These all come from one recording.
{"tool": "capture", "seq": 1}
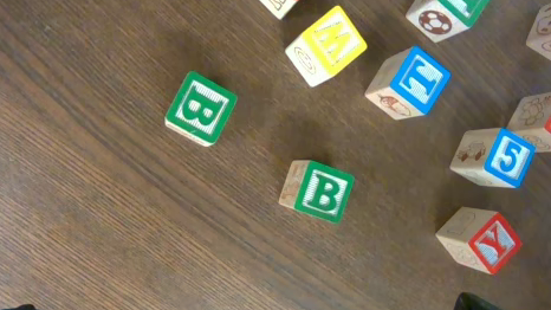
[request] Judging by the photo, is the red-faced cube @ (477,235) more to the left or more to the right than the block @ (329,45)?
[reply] right
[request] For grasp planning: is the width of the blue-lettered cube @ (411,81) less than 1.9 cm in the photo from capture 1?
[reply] No
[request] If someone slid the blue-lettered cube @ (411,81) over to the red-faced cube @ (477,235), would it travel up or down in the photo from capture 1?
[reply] down
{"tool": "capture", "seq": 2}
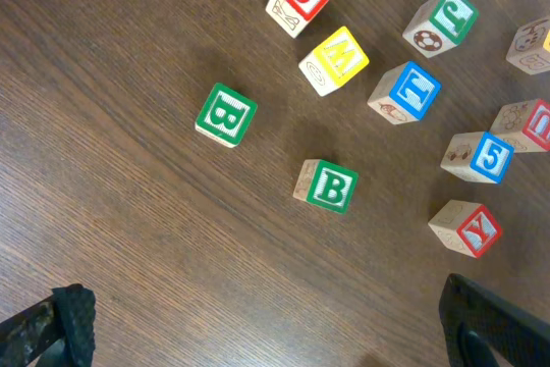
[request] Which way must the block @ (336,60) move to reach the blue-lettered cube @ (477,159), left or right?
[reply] right
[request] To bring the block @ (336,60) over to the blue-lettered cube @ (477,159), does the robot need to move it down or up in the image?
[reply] down
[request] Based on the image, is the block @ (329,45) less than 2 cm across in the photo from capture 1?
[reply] No
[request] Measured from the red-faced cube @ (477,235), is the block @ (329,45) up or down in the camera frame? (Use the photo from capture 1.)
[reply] up
